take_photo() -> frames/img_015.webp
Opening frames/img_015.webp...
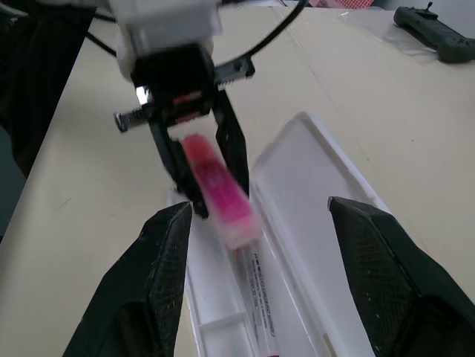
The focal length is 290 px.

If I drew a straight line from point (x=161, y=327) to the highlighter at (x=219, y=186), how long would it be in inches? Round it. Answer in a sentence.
Going straight from point (x=161, y=327) to the highlighter at (x=219, y=186) covers 5 inches.
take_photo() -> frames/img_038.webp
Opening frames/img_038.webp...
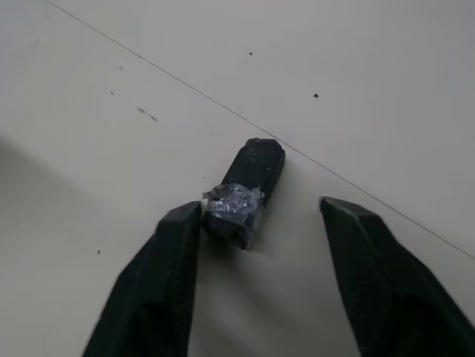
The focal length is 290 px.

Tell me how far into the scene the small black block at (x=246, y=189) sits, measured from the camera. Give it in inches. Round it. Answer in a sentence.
The scene depth at the small black block at (x=246, y=189) is 4 inches.
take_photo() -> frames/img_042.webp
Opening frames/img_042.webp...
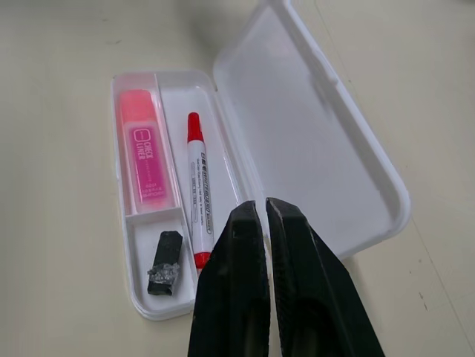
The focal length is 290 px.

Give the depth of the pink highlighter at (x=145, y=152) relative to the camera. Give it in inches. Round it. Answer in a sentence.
Judging by eye, the pink highlighter at (x=145, y=152) is 8 inches from the camera.
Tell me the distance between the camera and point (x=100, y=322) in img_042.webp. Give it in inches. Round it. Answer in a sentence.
Measured from the camera, point (x=100, y=322) in img_042.webp is 6 inches away.
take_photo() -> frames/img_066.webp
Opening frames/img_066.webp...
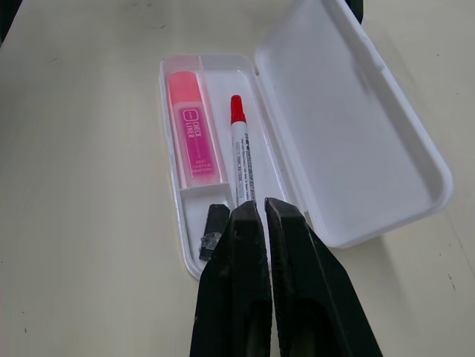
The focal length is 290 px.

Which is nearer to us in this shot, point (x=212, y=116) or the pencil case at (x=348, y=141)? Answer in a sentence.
Between point (x=212, y=116) and the pencil case at (x=348, y=141), the one that comes first in depth is the pencil case at (x=348, y=141).
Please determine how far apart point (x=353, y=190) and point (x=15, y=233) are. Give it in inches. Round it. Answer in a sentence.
Point (x=15, y=233) lies at a distance from point (x=353, y=190) of about 9 inches.
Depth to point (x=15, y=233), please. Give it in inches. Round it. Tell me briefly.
The distance from the camera to point (x=15, y=233) is 7 inches.
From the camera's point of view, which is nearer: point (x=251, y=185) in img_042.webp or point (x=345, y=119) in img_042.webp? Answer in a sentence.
Between point (x=251, y=185) in img_042.webp and point (x=345, y=119) in img_042.webp, the one that comes first in depth is point (x=345, y=119) in img_042.webp.
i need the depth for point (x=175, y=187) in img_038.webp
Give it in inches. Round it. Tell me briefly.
The scene depth at point (x=175, y=187) in img_038.webp is 4 inches.
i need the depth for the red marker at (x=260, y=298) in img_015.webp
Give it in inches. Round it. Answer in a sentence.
The red marker at (x=260, y=298) in img_015.webp is at a depth of 9 inches.
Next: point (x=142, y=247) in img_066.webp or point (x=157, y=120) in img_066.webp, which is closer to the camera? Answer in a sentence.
Of the two, point (x=142, y=247) in img_066.webp and point (x=157, y=120) in img_066.webp, the one nearest the camera is point (x=142, y=247) in img_066.webp.
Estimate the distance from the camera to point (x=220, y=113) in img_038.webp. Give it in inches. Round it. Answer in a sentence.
The camera sees point (x=220, y=113) in img_038.webp at a depth of 5 inches.
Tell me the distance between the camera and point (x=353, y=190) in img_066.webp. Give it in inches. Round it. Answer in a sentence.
From the lens, point (x=353, y=190) in img_066.webp is about 7 inches away.
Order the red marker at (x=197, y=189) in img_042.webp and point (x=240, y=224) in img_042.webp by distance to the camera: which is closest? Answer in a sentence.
Between the red marker at (x=197, y=189) in img_042.webp and point (x=240, y=224) in img_042.webp, the one that comes first in depth is point (x=240, y=224) in img_042.webp.
